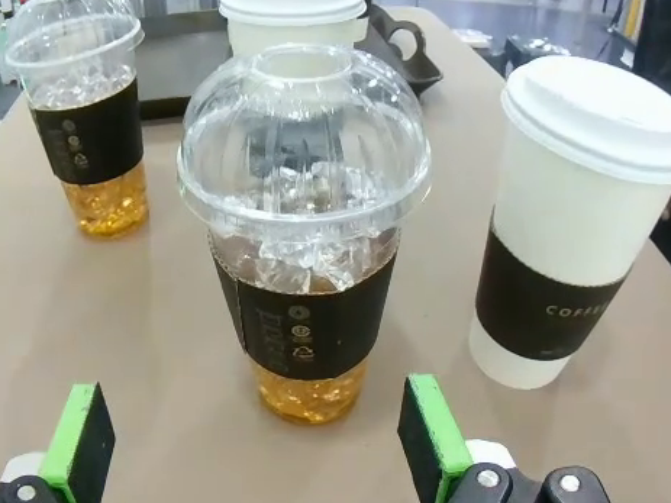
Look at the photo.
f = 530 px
Camera distance of the spot at pixel (367, 377) in cm?
28.4

What's the camera's distance to the spot at pixel (384, 345) in cm?
30.1

How long would a straight line from the spot at pixel (361, 61) to the spot at pixel (384, 345) be in cm?
17.6

How far is the spot at pixel (2, 65) from me, looking through this camera in cm?
257.0

